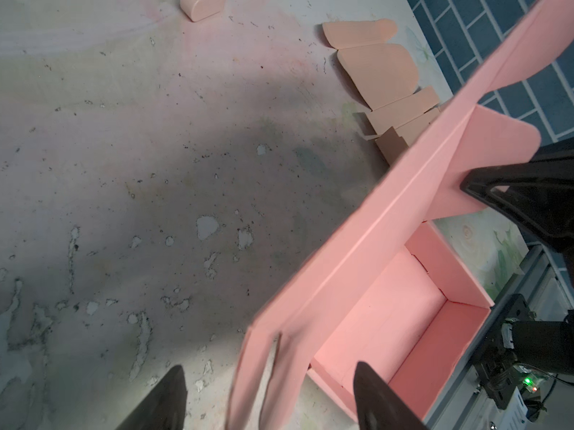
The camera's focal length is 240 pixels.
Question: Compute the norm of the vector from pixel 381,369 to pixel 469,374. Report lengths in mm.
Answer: 171 mm

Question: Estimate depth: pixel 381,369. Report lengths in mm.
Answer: 248 mm

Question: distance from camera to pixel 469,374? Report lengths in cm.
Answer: 32.7 cm

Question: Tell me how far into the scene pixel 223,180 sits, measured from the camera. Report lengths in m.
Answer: 0.226 m

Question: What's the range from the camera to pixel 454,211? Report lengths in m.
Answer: 0.205 m

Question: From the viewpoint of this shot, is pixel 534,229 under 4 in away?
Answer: no

